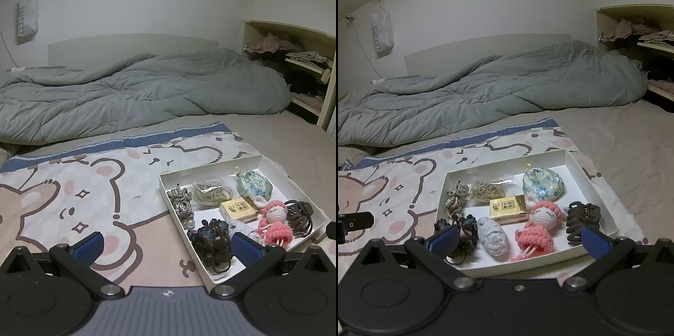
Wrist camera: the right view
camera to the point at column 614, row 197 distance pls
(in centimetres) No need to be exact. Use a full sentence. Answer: The estimated depth of the point at column 614, row 197 from the camera is 37 centimetres.
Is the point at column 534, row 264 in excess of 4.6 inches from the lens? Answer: yes
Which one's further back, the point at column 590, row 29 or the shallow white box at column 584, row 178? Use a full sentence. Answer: Of the two, the point at column 590, row 29 and the shallow white box at column 584, row 178, the farther is the point at column 590, row 29.
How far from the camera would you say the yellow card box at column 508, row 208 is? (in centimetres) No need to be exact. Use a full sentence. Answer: In camera coordinates, the yellow card box at column 508, row 208 has a depth of 37 centimetres.
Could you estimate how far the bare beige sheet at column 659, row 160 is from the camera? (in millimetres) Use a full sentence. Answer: The estimated depth of the bare beige sheet at column 659, row 160 from the camera is 471 millimetres.
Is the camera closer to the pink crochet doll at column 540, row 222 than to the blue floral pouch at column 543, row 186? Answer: yes
